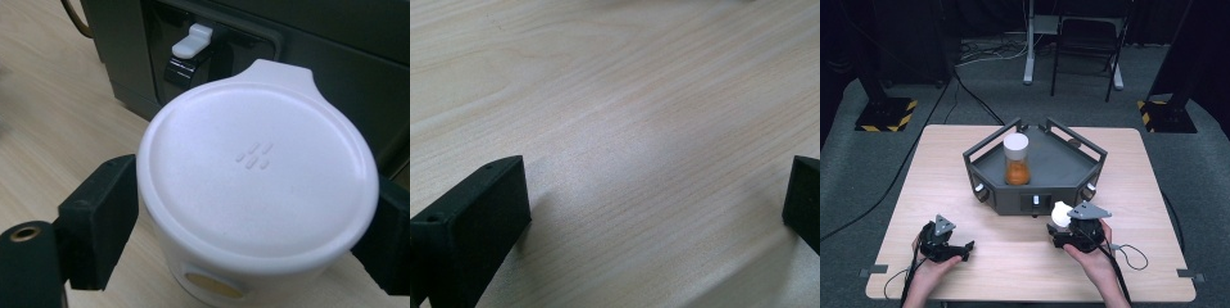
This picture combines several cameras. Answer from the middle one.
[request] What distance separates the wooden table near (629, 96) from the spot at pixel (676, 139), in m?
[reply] 0.038 m
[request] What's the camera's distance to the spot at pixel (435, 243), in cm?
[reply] 6.4 cm
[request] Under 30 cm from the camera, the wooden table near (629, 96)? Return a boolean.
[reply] true
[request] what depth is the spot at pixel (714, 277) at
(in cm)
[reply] 12.0 cm
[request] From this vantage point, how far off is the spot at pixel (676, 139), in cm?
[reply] 15.0 cm
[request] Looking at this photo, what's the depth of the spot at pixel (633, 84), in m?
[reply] 0.166 m
